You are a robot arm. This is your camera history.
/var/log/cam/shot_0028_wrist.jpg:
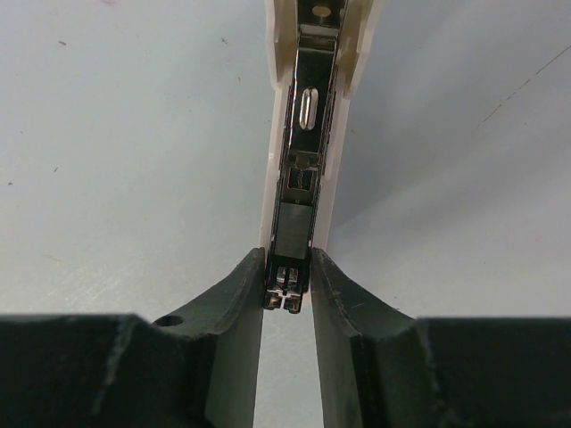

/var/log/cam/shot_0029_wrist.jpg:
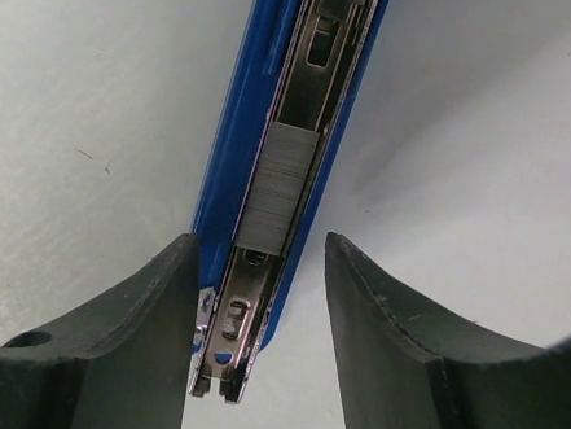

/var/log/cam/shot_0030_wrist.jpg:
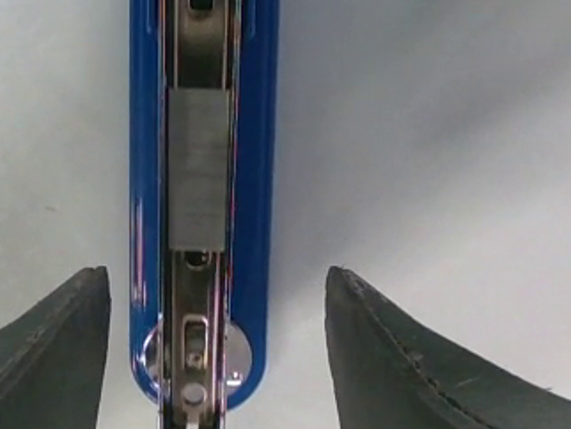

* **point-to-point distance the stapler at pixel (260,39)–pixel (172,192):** 3.8 centimetres.
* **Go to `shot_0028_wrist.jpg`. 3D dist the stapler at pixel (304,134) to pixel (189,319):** 7.3 centimetres.
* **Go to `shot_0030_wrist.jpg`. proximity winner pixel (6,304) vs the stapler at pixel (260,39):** The stapler at pixel (260,39).
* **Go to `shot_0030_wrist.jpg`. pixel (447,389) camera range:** 8.4 centimetres.
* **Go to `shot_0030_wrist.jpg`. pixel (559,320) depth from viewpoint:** 19.7 centimetres.
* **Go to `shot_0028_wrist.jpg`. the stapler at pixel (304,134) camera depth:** 12.1 centimetres.
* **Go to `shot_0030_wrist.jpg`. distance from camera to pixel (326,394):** 20.1 centimetres.
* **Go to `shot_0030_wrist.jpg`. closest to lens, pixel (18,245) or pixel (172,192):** Pixel (172,192).
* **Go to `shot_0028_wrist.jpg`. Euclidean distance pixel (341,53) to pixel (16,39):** 14.8 centimetres.
